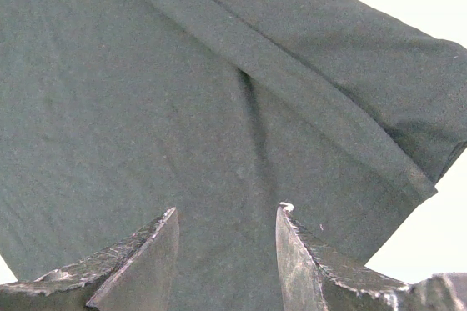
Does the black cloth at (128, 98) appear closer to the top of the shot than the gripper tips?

yes

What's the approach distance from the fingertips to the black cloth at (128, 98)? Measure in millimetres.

168 millimetres

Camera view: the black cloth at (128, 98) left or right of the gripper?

left

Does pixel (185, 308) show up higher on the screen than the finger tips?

no

